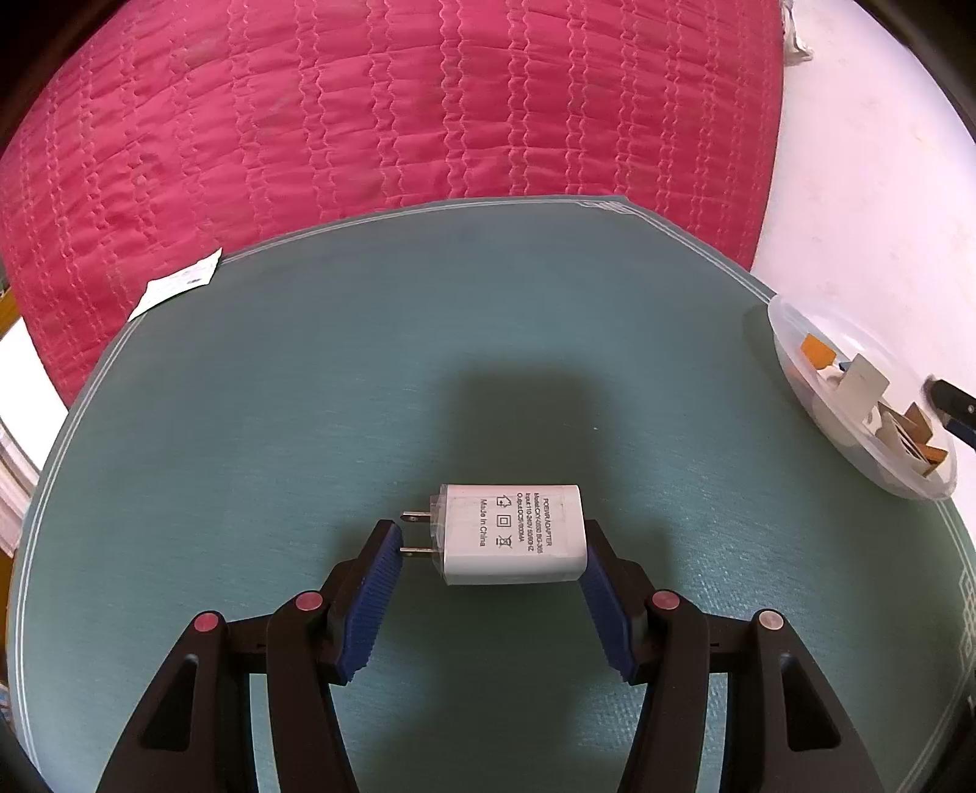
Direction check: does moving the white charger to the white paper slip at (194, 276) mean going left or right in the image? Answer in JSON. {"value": "left"}
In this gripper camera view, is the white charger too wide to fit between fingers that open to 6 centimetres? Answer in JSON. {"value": false}
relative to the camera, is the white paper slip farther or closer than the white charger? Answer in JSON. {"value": "farther"}
